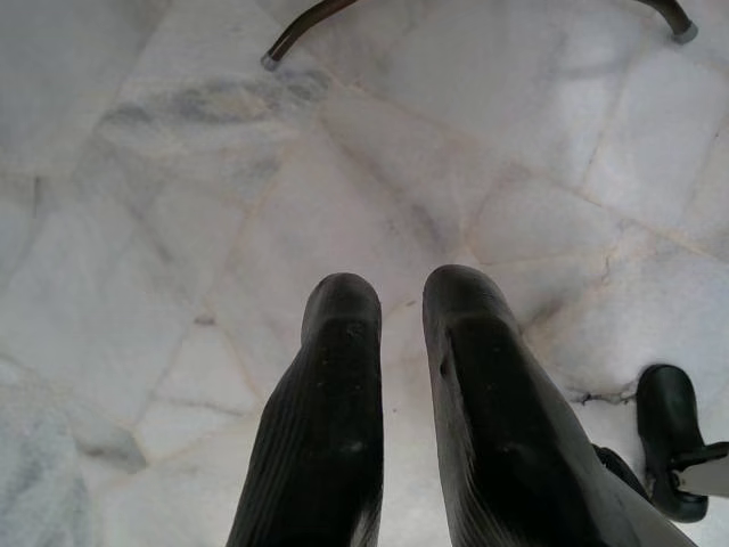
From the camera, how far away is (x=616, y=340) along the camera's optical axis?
625 mm

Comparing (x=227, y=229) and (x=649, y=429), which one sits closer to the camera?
(x=649, y=429)

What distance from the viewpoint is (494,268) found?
0.654 m

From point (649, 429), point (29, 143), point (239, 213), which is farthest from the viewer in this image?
point (29, 143)

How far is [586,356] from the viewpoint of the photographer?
24.62 inches

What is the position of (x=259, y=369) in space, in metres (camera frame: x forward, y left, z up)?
(0.682, 0.161, -0.140)

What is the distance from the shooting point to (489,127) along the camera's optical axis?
26.93 inches

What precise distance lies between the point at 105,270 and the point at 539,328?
0.691m

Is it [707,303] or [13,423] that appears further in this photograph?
[13,423]

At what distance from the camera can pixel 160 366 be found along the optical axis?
2.337 feet

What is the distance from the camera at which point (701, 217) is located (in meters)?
0.636

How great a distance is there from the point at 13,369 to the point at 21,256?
7.74 inches

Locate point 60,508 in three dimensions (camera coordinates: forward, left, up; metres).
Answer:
(0.715, 0.478, -0.364)

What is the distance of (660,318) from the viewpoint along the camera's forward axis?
0.622m

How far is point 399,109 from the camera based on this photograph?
0.703 meters

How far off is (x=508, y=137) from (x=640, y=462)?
48.1 centimetres

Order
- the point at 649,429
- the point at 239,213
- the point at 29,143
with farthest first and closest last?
the point at 29,143, the point at 239,213, the point at 649,429

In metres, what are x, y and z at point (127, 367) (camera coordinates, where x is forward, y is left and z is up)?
(0.724, 0.380, -0.146)

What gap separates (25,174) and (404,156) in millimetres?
701

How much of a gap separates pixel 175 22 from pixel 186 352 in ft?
1.927

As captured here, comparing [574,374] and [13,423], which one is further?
[13,423]

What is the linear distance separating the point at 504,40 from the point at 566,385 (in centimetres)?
52.0

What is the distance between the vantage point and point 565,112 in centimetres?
67.6
